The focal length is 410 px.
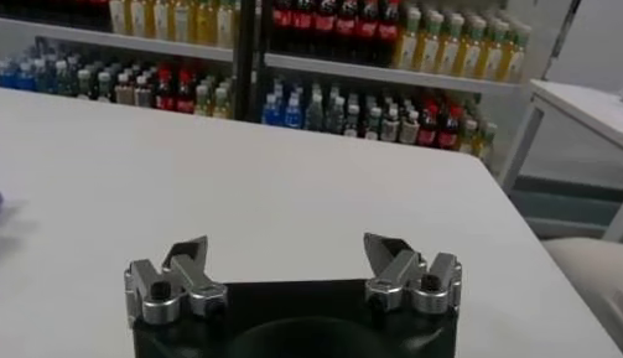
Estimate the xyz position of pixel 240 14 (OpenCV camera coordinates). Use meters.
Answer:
(-0.219, -0.507, 1.260)

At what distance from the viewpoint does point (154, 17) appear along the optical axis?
54.24 inches

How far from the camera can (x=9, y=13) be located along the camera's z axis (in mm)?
1372

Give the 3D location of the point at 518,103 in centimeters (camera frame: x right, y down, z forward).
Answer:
(77.6, -28.3, 156.9)

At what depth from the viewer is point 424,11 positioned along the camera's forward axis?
4.643 ft

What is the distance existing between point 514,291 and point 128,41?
4.564 ft

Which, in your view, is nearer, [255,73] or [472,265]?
[472,265]

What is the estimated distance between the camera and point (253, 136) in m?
0.648

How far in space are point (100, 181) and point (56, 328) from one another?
0.721 feet

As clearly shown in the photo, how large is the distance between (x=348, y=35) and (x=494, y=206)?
0.989 meters

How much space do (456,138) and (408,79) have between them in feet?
0.972

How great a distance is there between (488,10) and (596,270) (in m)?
1.227

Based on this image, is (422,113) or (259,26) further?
(422,113)

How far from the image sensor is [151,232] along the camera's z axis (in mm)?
416

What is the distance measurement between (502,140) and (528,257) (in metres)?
1.256

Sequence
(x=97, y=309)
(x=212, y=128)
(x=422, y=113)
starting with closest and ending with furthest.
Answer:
1. (x=97, y=309)
2. (x=212, y=128)
3. (x=422, y=113)

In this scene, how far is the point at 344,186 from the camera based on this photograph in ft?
1.811

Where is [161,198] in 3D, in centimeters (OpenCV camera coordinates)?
(-17.5, 2.3, 47.0)

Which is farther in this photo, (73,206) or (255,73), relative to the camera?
(255,73)

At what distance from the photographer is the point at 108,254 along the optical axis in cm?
37.9

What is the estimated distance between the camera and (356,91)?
1682 millimetres

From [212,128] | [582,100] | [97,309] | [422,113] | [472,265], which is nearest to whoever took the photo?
[97,309]

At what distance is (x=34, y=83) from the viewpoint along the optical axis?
1459 millimetres
